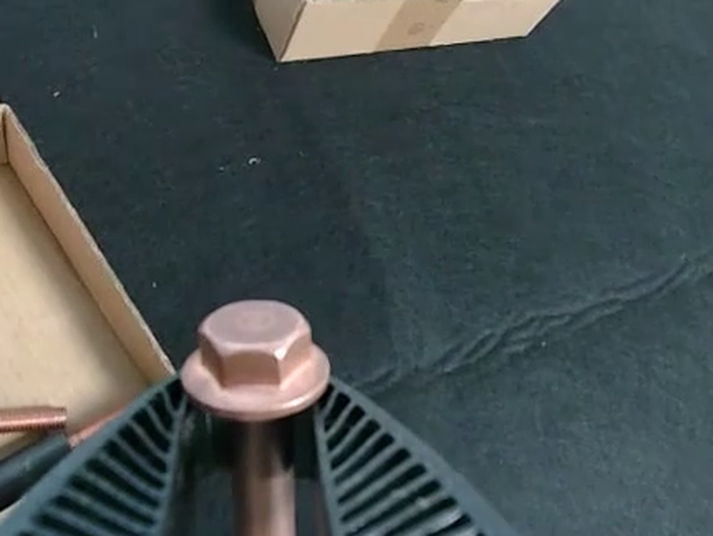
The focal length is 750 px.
* **the copper bolt at (259, 470) camera range:** 11.1 cm
* **the cardboard box at (82, 244) camera range:** 31.8 cm
* **the spot at pixel (496, 43) camera range:** 51.5 cm
* **the spot at pixel (80, 115) camera range:** 38.1 cm
* **the spot at pixel (360, 40) camera range:** 45.6 cm
* **the spot at pixel (390, 457) camera range:** 9.9 cm
* **estimated depth of the spot at pixel (491, 118):** 47.5 cm
